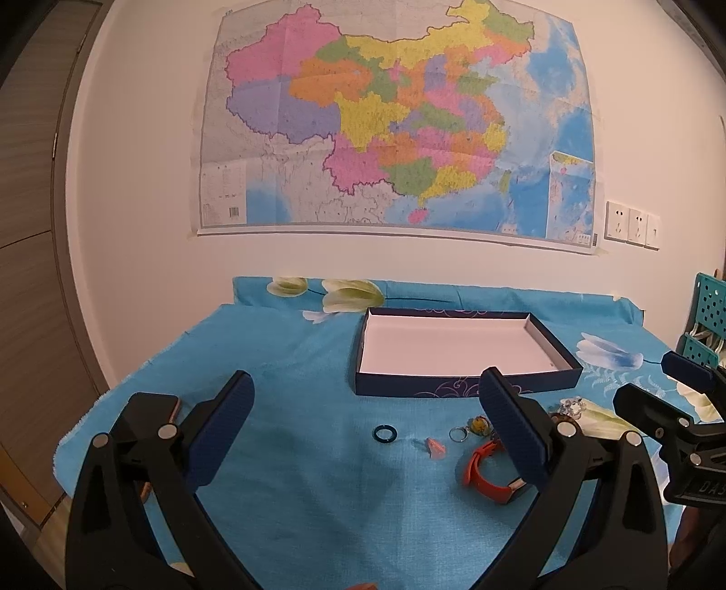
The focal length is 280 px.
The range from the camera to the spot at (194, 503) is 3.8cm.
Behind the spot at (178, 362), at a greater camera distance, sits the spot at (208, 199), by 22.5cm.
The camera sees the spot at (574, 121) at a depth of 39.0cm.
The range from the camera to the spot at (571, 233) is 47.4cm.
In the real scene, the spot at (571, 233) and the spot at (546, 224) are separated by 7.1cm, point to point.
